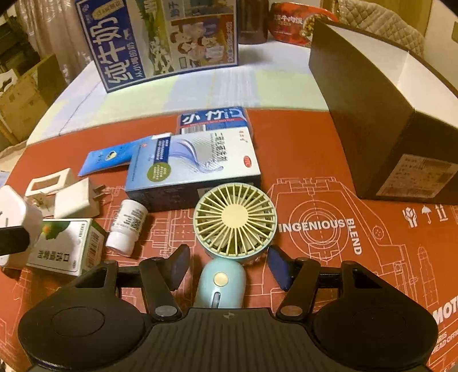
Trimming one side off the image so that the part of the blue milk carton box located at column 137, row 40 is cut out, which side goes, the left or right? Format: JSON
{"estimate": "left"}
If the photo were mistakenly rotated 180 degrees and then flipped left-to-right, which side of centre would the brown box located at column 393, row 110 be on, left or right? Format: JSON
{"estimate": "right"}
